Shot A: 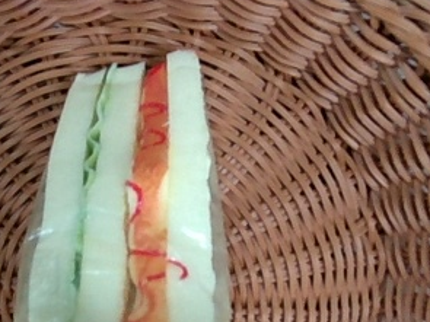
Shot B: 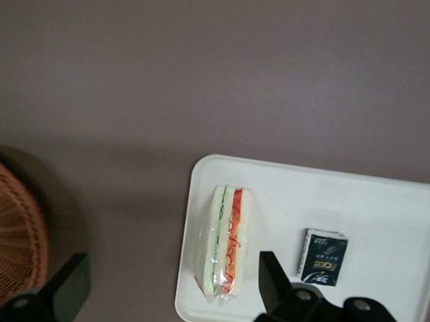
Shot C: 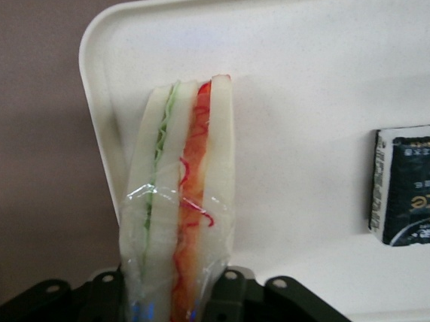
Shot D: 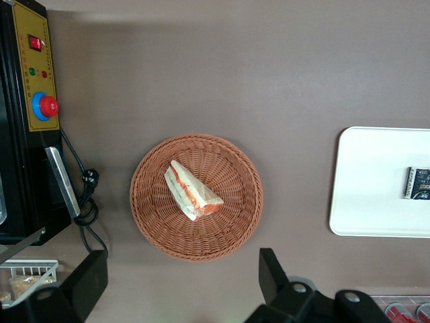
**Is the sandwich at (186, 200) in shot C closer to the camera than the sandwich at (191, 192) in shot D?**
yes

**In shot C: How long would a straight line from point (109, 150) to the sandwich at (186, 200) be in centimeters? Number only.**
9.8

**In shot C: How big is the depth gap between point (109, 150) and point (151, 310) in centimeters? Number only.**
9.3

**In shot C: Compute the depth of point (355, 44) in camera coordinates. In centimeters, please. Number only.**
17.5

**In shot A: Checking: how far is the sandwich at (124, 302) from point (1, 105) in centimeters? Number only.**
11.4

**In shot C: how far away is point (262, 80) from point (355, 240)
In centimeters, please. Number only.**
13.9

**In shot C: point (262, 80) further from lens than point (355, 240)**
no

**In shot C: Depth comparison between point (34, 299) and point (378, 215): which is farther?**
point (378, 215)

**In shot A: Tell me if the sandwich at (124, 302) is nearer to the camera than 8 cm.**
no

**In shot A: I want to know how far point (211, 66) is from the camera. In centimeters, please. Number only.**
22.0

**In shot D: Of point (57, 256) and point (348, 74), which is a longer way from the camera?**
point (57, 256)

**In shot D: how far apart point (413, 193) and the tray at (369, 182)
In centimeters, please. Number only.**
9.7

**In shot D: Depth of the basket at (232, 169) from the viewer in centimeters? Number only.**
60.3

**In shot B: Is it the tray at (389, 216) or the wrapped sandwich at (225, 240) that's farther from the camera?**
tray

